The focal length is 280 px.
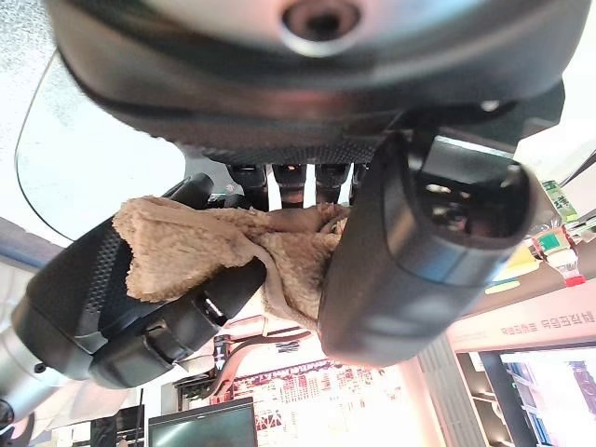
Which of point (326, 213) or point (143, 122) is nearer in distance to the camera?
point (143, 122)

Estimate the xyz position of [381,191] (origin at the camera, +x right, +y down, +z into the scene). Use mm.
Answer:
(16, -10, 62)

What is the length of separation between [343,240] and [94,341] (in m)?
0.197

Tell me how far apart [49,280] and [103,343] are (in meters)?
0.053

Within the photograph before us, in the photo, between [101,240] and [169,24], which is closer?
[169,24]

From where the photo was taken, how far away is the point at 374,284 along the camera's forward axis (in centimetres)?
6.6

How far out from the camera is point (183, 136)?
0.062m

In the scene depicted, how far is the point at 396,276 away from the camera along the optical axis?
0.198 feet

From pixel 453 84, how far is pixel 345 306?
0.057 metres

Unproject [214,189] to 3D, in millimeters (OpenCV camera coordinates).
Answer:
(-65, -32, 190)

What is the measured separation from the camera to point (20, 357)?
0.547 feet

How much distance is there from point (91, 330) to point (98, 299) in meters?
0.020

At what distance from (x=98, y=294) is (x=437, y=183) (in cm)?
21.9

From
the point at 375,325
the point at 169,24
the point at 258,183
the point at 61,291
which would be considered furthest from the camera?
the point at 61,291

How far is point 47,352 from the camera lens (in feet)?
0.567

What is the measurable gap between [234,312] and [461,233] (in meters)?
0.121

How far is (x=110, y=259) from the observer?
18.8 cm

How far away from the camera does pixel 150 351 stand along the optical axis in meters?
0.153

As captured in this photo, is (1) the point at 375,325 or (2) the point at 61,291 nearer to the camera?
(1) the point at 375,325

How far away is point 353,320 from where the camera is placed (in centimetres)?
7.8

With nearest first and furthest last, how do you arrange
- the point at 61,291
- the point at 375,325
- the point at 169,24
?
1. the point at 169,24
2. the point at 375,325
3. the point at 61,291

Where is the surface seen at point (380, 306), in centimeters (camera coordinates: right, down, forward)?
(1.7, 1.7, 6.9)

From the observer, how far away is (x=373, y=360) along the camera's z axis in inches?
3.47
